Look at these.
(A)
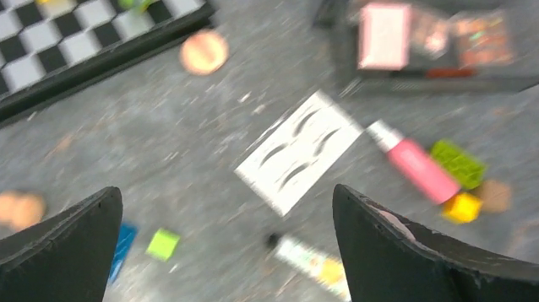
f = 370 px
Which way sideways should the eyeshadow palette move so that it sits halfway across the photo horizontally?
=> left
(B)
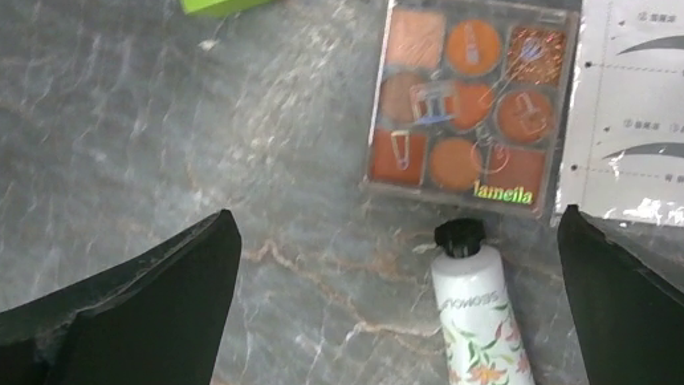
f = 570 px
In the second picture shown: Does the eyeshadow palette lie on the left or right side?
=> right
